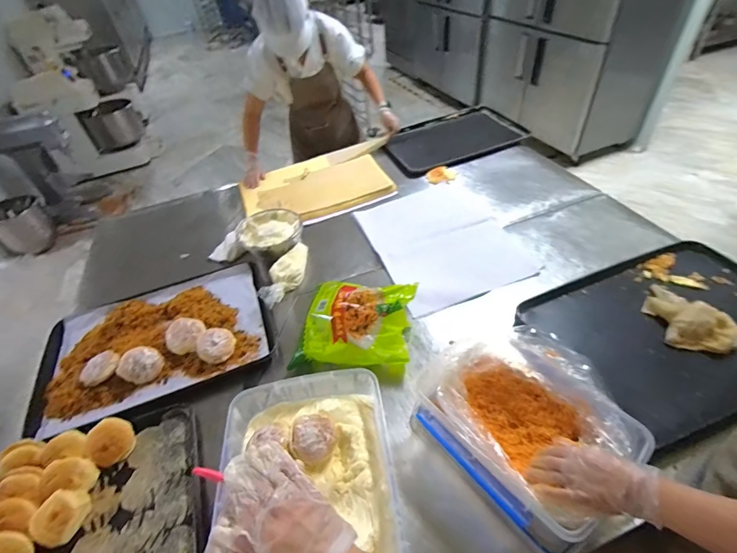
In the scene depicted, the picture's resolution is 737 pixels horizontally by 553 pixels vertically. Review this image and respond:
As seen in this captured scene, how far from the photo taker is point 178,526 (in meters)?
0.69

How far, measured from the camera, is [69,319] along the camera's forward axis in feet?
3.47

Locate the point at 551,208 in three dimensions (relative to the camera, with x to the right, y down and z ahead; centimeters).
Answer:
(61.0, -22.9, 125.3)

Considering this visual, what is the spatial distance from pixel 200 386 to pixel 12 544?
381 mm

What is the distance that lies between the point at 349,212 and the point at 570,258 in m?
0.73

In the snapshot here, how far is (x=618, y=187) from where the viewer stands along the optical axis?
233.7cm

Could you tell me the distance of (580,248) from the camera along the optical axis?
111.5cm

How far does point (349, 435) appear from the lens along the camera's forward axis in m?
0.71

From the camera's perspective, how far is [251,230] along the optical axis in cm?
123.1

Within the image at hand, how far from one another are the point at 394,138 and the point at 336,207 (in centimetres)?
54.2

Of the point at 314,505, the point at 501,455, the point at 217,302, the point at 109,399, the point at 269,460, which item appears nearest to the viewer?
the point at 314,505

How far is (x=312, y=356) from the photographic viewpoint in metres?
0.90

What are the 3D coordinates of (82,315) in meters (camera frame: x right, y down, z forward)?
(-0.811, 0.111, 1.064)

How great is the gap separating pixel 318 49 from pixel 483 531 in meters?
1.60

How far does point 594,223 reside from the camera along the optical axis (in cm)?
117.4

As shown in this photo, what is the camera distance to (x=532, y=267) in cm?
107.4

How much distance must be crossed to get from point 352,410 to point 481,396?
0.27m

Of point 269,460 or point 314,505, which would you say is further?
point 269,460

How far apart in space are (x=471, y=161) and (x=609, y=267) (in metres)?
0.71

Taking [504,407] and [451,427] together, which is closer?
[451,427]

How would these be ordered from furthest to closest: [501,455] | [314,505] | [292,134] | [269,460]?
[292,134]
[501,455]
[269,460]
[314,505]

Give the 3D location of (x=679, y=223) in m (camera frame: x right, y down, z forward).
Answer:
(1.687, -0.290, 2.033)
